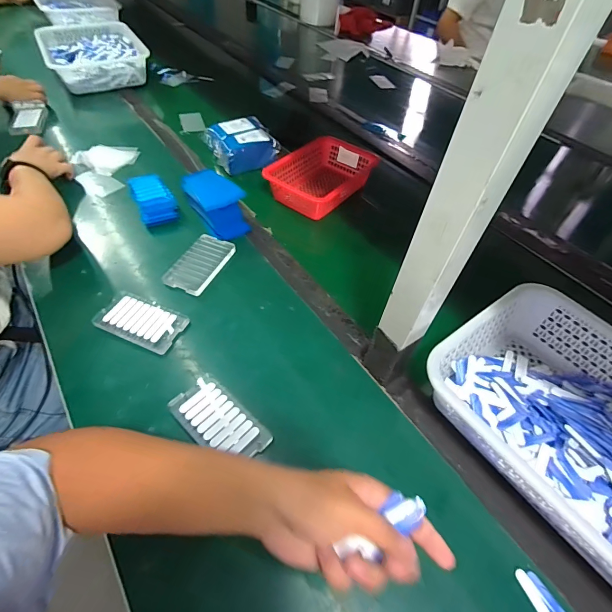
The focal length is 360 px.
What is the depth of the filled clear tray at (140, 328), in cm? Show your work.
Edge pixels: (102, 309), (174, 342)
Real span ≈ 11.6 cm
Apparent span = sqrt((174 - 102)^2 + (342 - 309)^2) = 79 px
Depth = focal length * real span / apparent span = 360 * 11.6 / 79 = 52.9 cm
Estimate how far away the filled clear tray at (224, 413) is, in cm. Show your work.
Edge pixels: (185, 392), (253, 457)
Real span ≈ 11.4 cm
Apparent span = sqrt((253 - 185)^2 + (457 - 392)^2) = 94 px
Depth = focal length * real span / apparent span = 360 * 11.4 / 94 = 43.7 cm
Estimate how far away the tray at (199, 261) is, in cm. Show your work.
Edge pixels: (220, 239), (178, 289)
Real span ≈ 10.9 cm
Apparent span = sqrt((220 - 178)^2 + (289 - 239)^2) = 65 px
Depth = focal length * real span / apparent span = 360 * 10.9 / 65 = 60.4 cm
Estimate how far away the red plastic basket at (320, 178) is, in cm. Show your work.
Edge pixels: (279, 202), (368, 150)
Real span ≈ 21.9 cm
Apparent span = sqrt((368 - 279)^2 + (202 - 150)^2) = 103 px
Depth = focal length * real span / apparent span = 360 * 21.9 / 103 = 76.5 cm
